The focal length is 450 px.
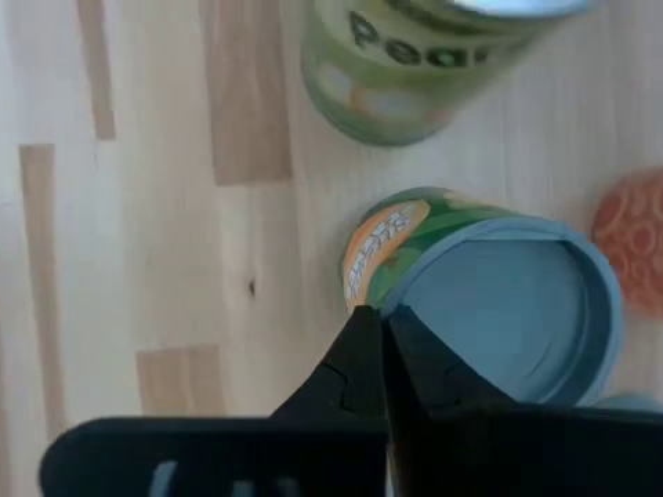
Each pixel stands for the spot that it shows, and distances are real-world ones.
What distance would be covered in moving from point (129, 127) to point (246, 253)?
8.0 cm

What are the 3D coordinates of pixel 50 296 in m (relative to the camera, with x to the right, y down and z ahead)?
(-0.130, 0.022, 0.206)

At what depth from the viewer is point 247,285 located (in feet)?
0.701

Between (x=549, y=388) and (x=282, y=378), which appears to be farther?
(x=282, y=378)

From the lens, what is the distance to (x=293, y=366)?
0.705 ft

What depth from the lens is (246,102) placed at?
0.214 m

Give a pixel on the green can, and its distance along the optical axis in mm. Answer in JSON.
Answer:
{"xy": [486, 298], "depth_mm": 128}

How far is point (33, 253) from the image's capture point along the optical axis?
20.5 centimetres

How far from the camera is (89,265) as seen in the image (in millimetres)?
207

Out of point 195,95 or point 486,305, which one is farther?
point 195,95

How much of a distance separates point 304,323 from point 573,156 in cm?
15.2

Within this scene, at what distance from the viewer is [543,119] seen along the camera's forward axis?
216 mm

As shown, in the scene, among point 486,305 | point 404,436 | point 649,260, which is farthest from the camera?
point 649,260

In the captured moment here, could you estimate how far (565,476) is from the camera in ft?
0.119

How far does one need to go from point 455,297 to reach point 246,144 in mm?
131

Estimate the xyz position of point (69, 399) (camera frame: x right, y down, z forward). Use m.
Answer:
(-0.121, 0.070, 0.206)

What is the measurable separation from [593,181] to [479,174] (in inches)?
2.21

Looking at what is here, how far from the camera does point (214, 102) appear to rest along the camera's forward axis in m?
0.213
